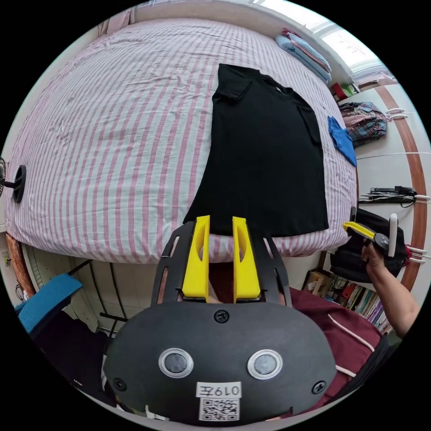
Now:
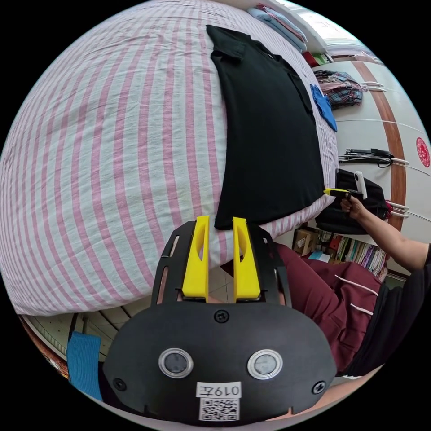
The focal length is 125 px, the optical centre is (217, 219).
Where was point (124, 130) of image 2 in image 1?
[143, 152]
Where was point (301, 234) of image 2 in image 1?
[313, 276]
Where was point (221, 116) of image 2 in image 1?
[207, 147]
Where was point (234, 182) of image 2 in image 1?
[205, 195]
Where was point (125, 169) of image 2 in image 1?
[139, 174]
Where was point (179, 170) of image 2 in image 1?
[169, 181]
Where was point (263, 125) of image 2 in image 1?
[245, 155]
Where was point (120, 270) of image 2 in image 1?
[117, 230]
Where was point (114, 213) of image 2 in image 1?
[126, 196]
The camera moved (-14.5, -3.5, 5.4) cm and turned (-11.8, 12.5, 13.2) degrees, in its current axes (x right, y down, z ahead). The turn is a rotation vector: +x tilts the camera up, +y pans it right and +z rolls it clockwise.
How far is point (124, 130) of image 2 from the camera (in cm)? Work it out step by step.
Match in image 1: (143, 152)
Lens distortion: too large to triangulate
Depth by eye ~ 12.5 cm
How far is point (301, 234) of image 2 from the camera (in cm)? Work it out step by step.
Match in image 1: (313, 276)
Lens distortion: too large to triangulate
Depth by eye ~ 164.3 cm
